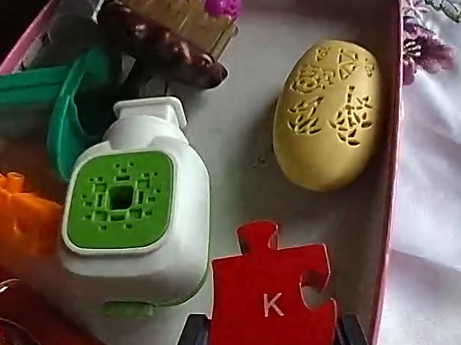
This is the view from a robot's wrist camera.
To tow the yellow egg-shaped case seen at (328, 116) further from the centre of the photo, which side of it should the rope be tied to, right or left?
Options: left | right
right
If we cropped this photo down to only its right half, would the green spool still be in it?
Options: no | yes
no
